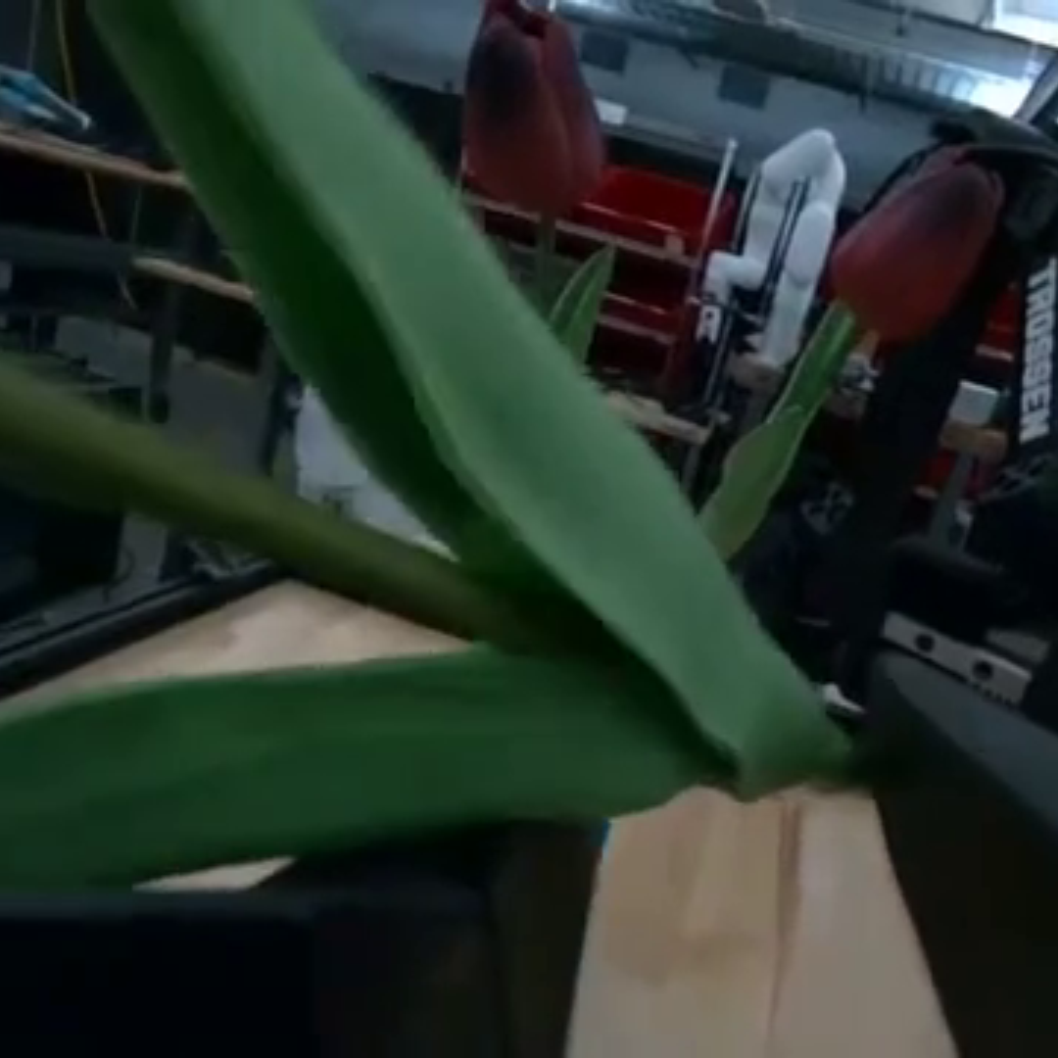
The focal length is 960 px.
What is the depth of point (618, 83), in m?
4.90
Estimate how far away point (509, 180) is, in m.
0.23
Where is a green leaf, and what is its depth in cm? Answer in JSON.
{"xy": [130, 783], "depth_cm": 7.1}
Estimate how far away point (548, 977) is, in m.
0.08
